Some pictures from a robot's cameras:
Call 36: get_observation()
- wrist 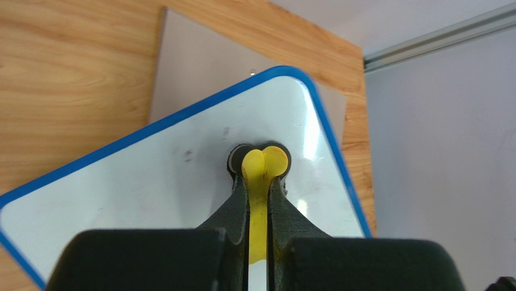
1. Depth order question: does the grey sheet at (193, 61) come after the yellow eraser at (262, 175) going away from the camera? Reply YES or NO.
YES
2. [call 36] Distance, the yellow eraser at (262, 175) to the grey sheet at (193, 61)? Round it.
7 inches or so.
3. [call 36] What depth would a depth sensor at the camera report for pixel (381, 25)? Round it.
About 18 inches.
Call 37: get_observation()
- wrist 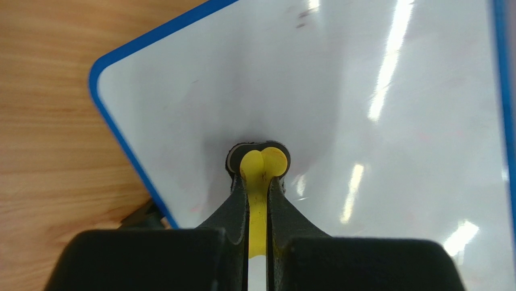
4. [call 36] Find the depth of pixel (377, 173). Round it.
22 inches or so.
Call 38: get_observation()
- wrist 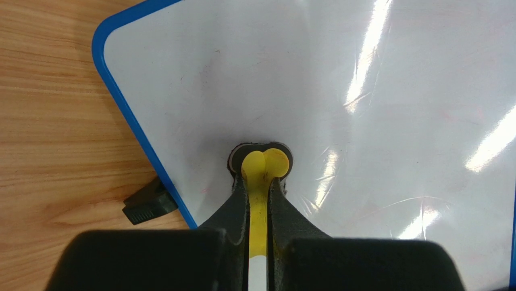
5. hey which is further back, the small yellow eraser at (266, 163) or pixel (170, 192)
Pixel (170, 192) is further away.
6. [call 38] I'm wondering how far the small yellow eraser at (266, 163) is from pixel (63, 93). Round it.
Roughly 5 inches.
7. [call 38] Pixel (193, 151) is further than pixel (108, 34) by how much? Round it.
Approximately 1 inch.
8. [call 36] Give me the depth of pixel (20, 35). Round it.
Somewhere near 7 inches.
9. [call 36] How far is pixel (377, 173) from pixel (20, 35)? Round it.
~23 inches
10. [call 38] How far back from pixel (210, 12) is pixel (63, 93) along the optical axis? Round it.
by 1 inch
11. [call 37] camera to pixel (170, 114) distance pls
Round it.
Close to 6 inches.
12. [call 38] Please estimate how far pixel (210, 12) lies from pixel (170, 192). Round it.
It's about 4 inches.
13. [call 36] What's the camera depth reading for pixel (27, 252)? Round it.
Approximately 6 inches.
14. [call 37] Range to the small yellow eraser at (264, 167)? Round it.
Maybe 5 inches.
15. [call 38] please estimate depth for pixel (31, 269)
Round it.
Maybe 6 inches.
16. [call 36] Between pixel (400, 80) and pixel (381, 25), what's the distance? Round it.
About 5 inches.
